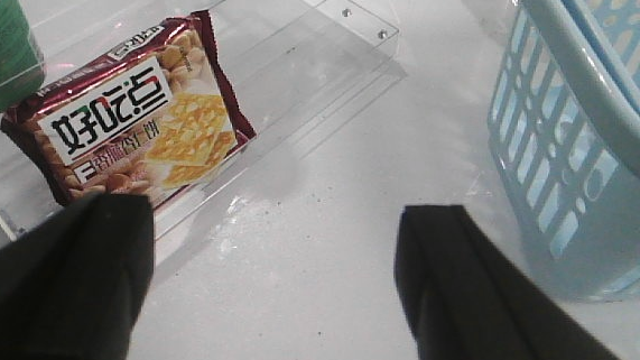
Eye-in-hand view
the basket camera distance - 32 cm
width of the dark snack packet seen at (145, 120) - 14 cm
the basket seen at (564, 117) to the dark snack packet seen at (145, 120) dist - 26 cm
